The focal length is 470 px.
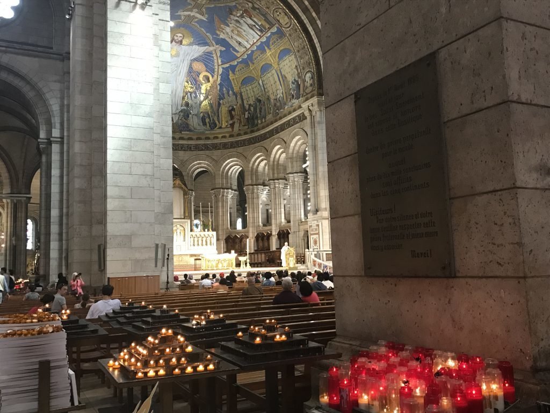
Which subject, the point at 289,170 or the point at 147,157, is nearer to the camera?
the point at 147,157

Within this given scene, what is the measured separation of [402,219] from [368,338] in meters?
0.89

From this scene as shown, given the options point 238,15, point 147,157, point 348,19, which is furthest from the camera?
point 238,15

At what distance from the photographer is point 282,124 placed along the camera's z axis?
92.3 feet

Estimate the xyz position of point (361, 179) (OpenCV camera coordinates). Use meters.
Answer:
(0.59, -0.18, 3.19)

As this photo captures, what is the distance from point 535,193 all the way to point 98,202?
1152 cm

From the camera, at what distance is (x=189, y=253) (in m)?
26.1

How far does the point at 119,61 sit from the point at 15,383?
9945 millimetres

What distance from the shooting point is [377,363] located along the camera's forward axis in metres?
2.31

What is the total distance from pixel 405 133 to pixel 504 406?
1562 millimetres

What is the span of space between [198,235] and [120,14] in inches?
678

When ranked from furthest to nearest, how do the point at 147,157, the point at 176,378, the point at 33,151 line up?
1. the point at 33,151
2. the point at 147,157
3. the point at 176,378

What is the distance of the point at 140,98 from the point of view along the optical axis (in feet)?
36.9

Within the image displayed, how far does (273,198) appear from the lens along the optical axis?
3009 cm

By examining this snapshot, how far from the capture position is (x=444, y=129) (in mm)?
2656

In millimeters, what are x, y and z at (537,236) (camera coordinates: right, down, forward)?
(1293, 147, 2316)

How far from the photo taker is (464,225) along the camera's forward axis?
8.28 feet

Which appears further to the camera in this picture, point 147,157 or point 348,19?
point 147,157

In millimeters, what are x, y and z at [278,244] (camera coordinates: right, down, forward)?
(217, 2352, 29188)

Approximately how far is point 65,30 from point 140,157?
1134 centimetres

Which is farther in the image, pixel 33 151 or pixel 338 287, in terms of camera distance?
pixel 33 151

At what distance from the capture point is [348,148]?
340 centimetres

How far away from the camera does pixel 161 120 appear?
12.1 metres
